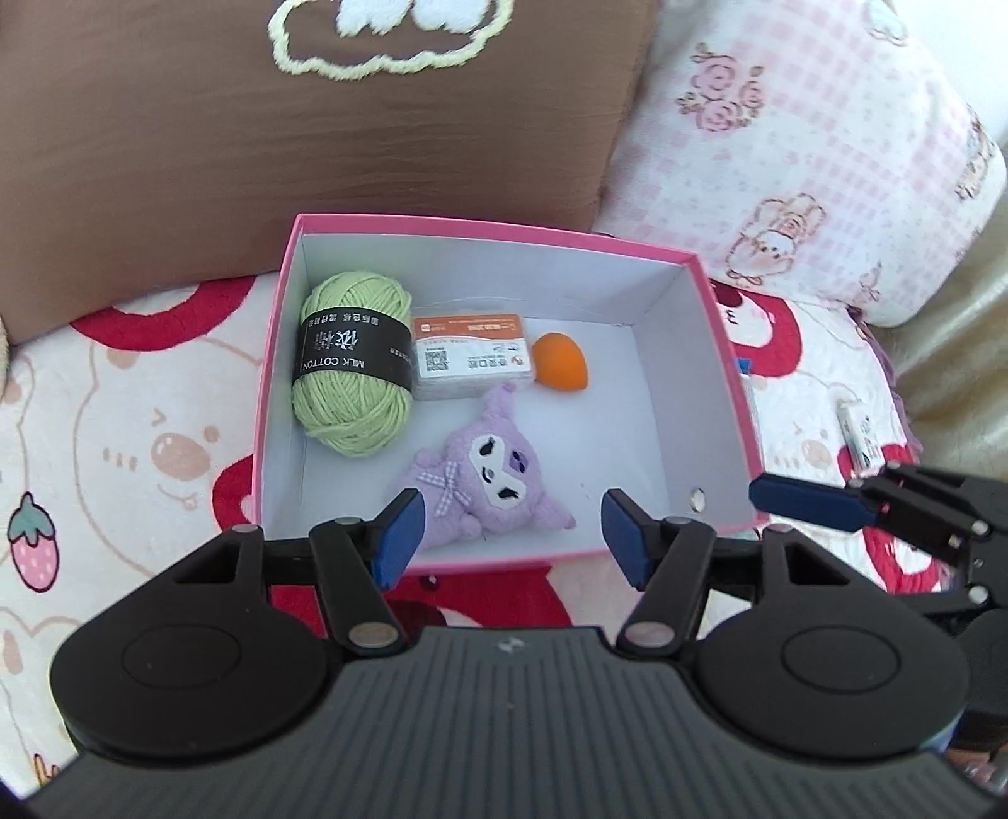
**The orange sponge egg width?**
4.1 centimeters

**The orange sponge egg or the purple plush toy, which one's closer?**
The purple plush toy

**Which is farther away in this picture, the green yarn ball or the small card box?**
The small card box

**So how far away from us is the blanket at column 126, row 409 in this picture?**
27.1 centimeters

